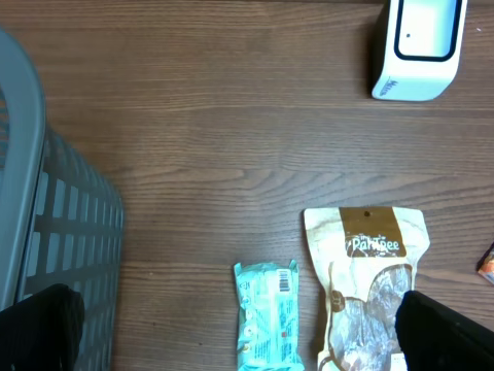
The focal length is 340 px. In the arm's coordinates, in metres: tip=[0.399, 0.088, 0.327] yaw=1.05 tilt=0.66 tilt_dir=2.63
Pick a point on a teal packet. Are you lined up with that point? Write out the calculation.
Teal packet: pixel (267, 281)
Where the gripper would land if lowered straight down: (237, 267)
Offset right in the image ≈ 0.035 m
Offset up in the image ≈ -0.015 m
Image right, in the arm's axes = (cos(yaw), sin(yaw)) = (cos(1.05), sin(1.05)) = (0.498, 0.867)
Image up, in the arm's axes = (-sin(yaw), cos(yaw)) = (-0.867, 0.498)
Move = offset right × image right + offset up × image up = 0.035 × (0.498, 0.867) + (-0.015) × (-0.867, 0.498) = (0.030, 0.023) m
Goal = tip + move = (0.399, 0.088) + (0.030, 0.023) = (0.429, 0.111) m
Distance to move = √(0.030² + 0.023²) = 0.038 m
Lined up (within 0.02 m)? 0.038 ≥ 0.02, so no
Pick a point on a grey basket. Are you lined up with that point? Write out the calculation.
Grey basket: pixel (14, 210)
Where the gripper would land if lowered straight down: (237, 267)
Offset right in the image ≈ -0.088 m
Offset up in the image ≈ 0.030 m
Image right, in the arm's axes = (cos(yaw), sin(yaw)) = (cos(1.05), sin(1.05)) = (0.498, 0.867)
Image up, in the arm's axes = (-sin(yaw), cos(yaw)) = (-0.867, 0.498)
Move = offset right × image right + offset up × image up = -0.088 × (0.498, 0.867) + 0.030 × (-0.867, 0.498) = (-0.070, -0.061) m
Goal = tip + move = (0.399, 0.088) + (-0.070, -0.061) = (0.329, 0.027) m
Distance to move = √((-0.070)² + (-0.061)²) = 0.093 m
Lined up (within 0.02 m)? 0.093 ≥ 0.02, so no
